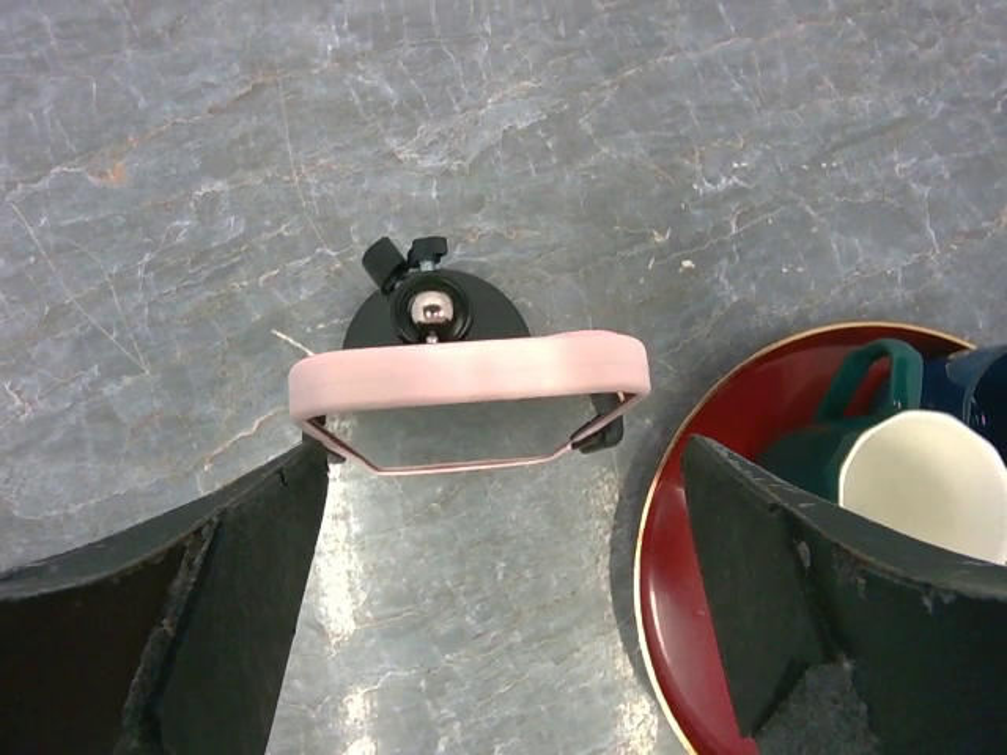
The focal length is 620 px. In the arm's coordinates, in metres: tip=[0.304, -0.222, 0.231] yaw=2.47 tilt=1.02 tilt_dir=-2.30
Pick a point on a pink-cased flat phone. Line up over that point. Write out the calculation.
Pink-cased flat phone: at (469, 370)
Spot straight below the gripper: (477, 461)
Gap right in the picture ≈ -0.009 m
Gap up in the picture ≈ 0.017 m
Picture right, in the arm's axes = (cos(yaw), sin(yaw)) = (cos(2.47), sin(2.47)) = (-0.783, 0.622)
Picture up, in the arm's axes = (-sin(yaw), cos(yaw)) = (-0.622, -0.783)
Move = gap right × picture right + gap up × picture up = -0.009 × (-0.783, 0.622) + 0.017 × (-0.622, -0.783) = (-0.004, -0.019) m
New position = tip + move = (0.304, -0.222) + (-0.004, -0.019) = (0.300, -0.241) m
Length of the move = √((-0.004)² + (-0.019)²) = 0.019 m
Lined up to begin with (within 0.02 m)? 0.019 < 0.02, so yes
